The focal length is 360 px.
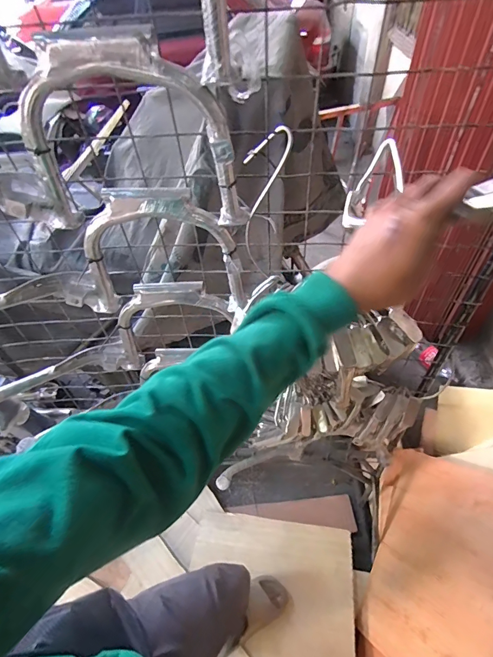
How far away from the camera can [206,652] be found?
635 millimetres

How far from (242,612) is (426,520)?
0.68 m

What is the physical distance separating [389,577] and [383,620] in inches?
4.65

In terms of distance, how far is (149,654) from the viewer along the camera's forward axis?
1.690 ft

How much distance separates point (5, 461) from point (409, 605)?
1.29m

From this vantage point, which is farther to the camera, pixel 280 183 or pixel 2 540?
pixel 280 183

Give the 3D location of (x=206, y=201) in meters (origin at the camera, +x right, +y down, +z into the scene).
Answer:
(-0.084, -0.267, 0.759)

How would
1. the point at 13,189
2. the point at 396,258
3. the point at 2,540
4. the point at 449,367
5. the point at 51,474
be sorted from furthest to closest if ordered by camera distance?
1. the point at 449,367
2. the point at 13,189
3. the point at 396,258
4. the point at 51,474
5. the point at 2,540

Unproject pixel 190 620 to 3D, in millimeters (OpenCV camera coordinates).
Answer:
(-91, 477, 592)

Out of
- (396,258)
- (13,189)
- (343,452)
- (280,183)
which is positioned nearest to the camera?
(396,258)

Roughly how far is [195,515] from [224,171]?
53.00 inches

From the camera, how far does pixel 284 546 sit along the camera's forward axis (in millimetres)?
1292

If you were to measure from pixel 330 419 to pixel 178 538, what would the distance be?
3.192 feet

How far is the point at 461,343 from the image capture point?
6.026ft

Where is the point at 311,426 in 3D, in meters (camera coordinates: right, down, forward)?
(0.132, 0.198, 0.733)

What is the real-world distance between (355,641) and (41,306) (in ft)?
4.51

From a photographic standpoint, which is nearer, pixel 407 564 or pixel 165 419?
pixel 165 419

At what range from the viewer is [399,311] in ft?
1.64

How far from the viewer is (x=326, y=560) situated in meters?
1.25

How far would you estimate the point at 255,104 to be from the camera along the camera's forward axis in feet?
2.36

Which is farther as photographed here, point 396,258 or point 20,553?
point 396,258

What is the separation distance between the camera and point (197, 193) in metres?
0.73

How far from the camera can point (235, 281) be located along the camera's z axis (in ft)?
1.99
